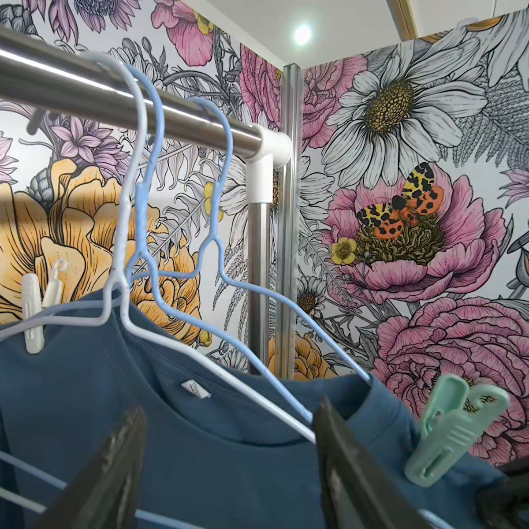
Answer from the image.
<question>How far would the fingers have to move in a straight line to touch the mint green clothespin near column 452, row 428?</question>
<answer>My estimate: 4.5 in.</answer>
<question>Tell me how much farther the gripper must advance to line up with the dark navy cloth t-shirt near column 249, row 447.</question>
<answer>Approx. 2.2 in.</answer>
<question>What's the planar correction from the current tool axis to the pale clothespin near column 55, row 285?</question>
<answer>To line the gripper up with the pale clothespin near column 55, row 285 in its own frame, it should move 7.8 in left and 3.5 in down.</answer>
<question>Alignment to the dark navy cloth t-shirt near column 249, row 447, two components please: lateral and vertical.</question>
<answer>The move is 0.4 in right and 4.0 in down.</answer>
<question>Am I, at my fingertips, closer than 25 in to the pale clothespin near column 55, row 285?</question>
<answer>yes</answer>
